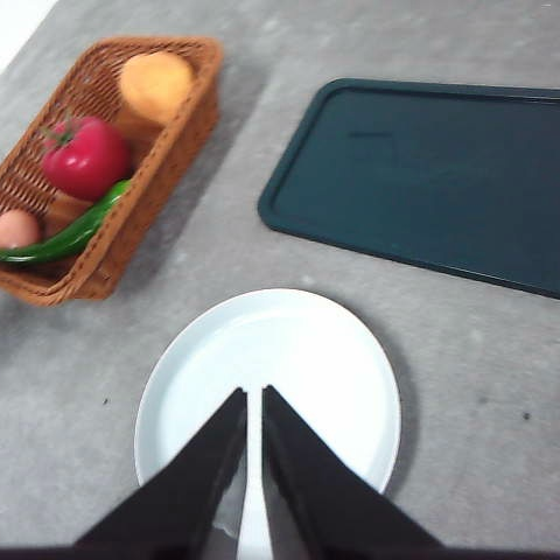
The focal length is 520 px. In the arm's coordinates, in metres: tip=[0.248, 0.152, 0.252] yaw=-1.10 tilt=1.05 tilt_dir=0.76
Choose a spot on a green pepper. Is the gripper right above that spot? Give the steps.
Green pepper: pixel (62, 238)
Going straight down, the gripper lands at: (427, 547)
Offset right in the picture: about -0.258 m
Offset up in the picture: about 0.249 m
Picture right, in the arm's axes = (cos(yaw), sin(yaw)) = (cos(-1.10), sin(-1.10)) = (0.454, -0.891)
Picture up, in the arm's axes = (-sin(yaw), cos(yaw)) = (0.891, 0.454)
Move = offset right * picture right + offset up * picture up = -0.258 * (0.454, -0.891) + 0.249 * (0.891, 0.454) = (0.105, 0.343) m
Target = tip + move = (0.248, 0.152) + (0.105, 0.343) = (0.353, 0.495) m
Distance to move = sqrt(0.105^2 + 0.343^2) = 0.359 m
Lined up (within 0.02 m)? 0.359 >= 0.02, so no
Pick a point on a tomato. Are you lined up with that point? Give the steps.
Tomato: pixel (86, 158)
Going straight down, the gripper lands at: (427, 547)
Offset right in the picture: about -0.229 m
Offset up in the picture: about 0.316 m
Picture right, in the arm's axes = (cos(yaw), sin(yaw)) = (cos(-1.10), sin(-1.10)) = (0.454, -0.891)
Picture up, in the arm's axes = (-sin(yaw), cos(yaw)) = (0.891, 0.454)
Move = offset right * picture right + offset up * picture up = -0.229 * (0.454, -0.891) + 0.316 * (0.891, 0.454) = (0.178, 0.348) m
Target = tip + move = (0.248, 0.152) + (0.178, 0.348) = (0.426, 0.500) m
Distance to move = sqrt(0.178^2 + 0.348^2) = 0.391 m
Lined up (within 0.02 m)? 0.391 >= 0.02, so no
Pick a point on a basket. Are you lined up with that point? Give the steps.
Basket: pixel (173, 123)
Going straight down, the gripper lands at: (427, 547)
Offset right in the picture: about -0.139 m
Offset up in the picture: about 0.321 m
Picture right, in the arm's axes = (cos(yaw), sin(yaw)) = (cos(-1.10), sin(-1.10)) = (0.454, -0.891)
Picture up, in the arm's axes = (-sin(yaw), cos(yaw)) = (0.891, 0.454)
Move = offset right * picture right + offset up * picture up = -0.139 * (0.454, -0.891) + 0.321 * (0.891, 0.454) = (0.223, 0.270) m
Target = tip + move = (0.248, 0.152) + (0.223, 0.270) = (0.471, 0.422) m
Distance to move = sqrt(0.223^2 + 0.270^2) = 0.350 m
Lined up (within 0.02 m)? 0.350 >= 0.02, so no
